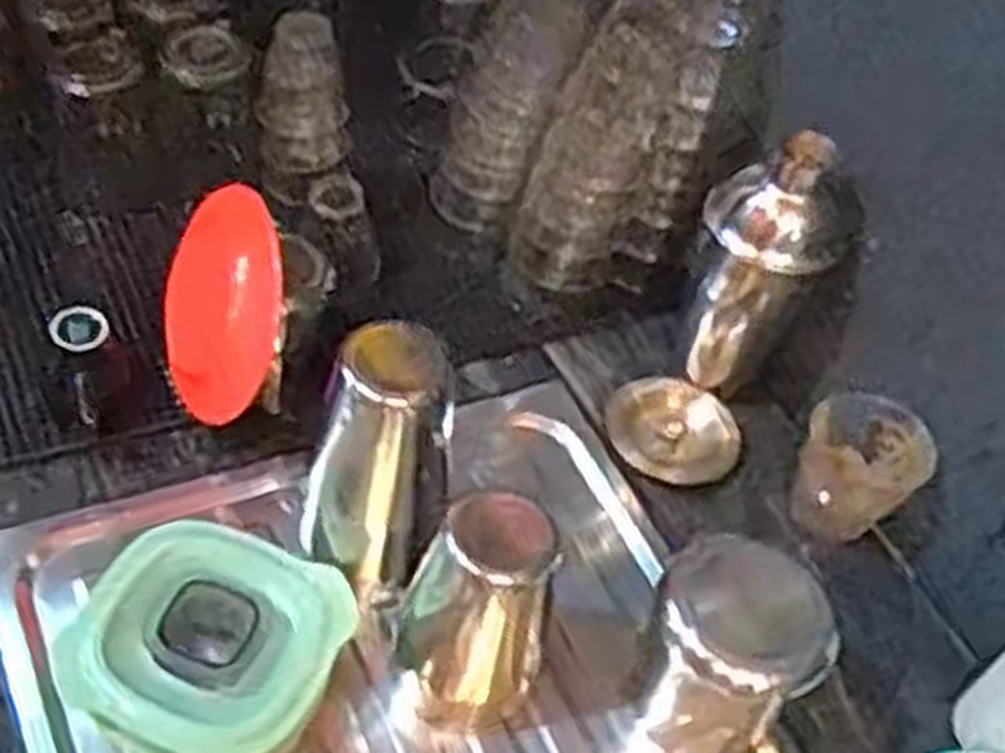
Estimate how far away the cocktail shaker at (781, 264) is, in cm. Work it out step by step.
Edge pixels: (842, 158), (682, 362)
True size ≈ 16.6 cm
Size in the image = √((842 - 682)² + (362 - 158)²) = 259 px
Focal length ≈ 1290 px
Depth = focal length × true size / size in the image = 1290 × 16.6 / 259 = 82.7 cm
